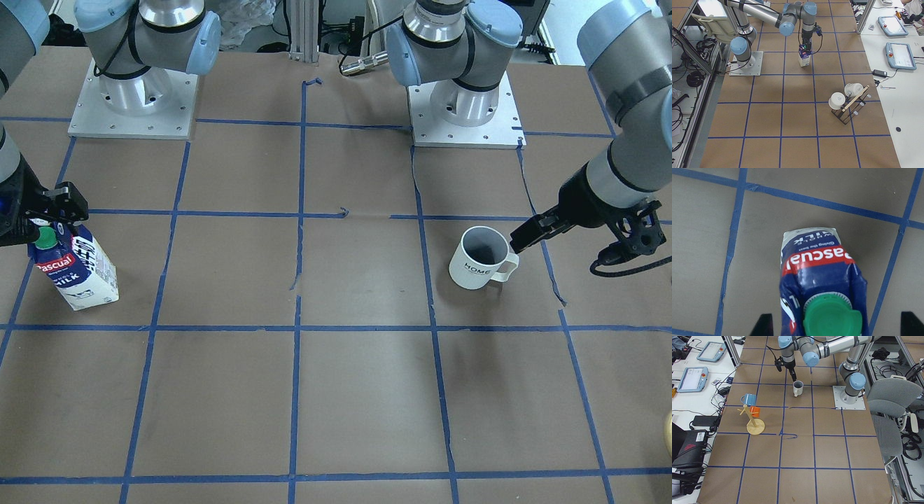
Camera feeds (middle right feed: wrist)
### From the jaws, how far left or right is the green cap near (832,321)?
0.4 centimetres left

